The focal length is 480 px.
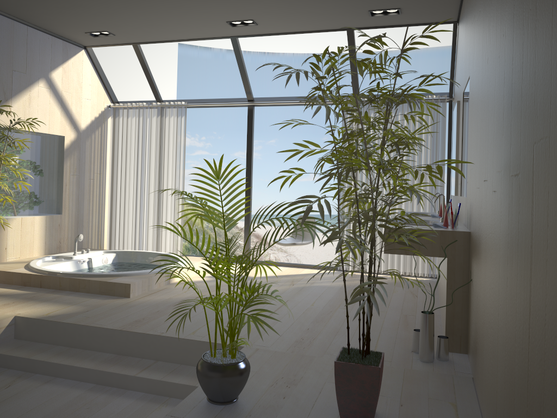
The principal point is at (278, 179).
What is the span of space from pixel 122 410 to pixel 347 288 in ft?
8.89

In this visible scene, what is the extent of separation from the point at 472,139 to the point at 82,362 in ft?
9.55

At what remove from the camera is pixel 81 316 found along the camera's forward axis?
143 inches

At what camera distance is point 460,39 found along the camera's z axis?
4.55m

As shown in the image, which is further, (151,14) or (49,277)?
(151,14)

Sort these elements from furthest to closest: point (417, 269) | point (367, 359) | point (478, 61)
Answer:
point (417, 269) > point (478, 61) > point (367, 359)

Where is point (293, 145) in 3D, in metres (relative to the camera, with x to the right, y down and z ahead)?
(0.51, -1.18, 16.43)

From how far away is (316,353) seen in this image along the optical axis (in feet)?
9.77

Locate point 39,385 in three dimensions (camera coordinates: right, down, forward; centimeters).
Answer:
(-150, 129, 302)

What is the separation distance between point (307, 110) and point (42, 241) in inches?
466

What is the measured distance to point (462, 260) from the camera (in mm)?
3057

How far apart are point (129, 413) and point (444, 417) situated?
1.68 metres

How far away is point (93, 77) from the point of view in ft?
21.1

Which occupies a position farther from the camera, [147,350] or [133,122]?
[133,122]

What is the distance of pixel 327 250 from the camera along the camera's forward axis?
16.3 m

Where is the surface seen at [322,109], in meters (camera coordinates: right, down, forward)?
(1.51, -2.41, 16.36)

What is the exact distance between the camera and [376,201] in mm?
2163

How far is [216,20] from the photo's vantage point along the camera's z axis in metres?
5.10

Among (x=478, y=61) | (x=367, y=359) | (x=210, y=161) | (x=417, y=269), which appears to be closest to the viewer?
(x=367, y=359)

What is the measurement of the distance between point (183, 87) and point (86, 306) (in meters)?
12.6

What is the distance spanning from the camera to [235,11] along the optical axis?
4.82m

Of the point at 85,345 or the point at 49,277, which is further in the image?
the point at 49,277

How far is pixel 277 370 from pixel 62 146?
14.7 feet
